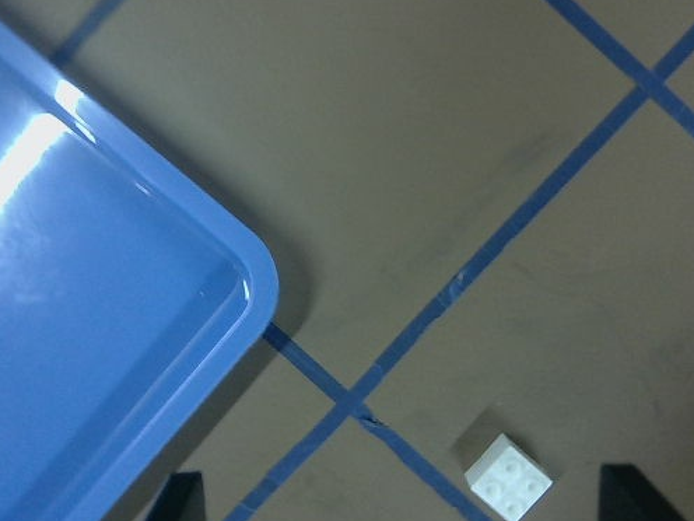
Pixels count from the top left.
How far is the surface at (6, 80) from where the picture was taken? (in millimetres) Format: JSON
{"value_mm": 349}
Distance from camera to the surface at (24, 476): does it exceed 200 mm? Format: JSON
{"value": true}
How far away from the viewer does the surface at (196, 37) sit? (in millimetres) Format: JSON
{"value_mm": 346}
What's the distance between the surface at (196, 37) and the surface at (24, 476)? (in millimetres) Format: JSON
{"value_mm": 265}
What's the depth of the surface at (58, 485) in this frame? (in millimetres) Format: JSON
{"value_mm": 373}
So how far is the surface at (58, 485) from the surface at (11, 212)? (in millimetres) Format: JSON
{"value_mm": 156}
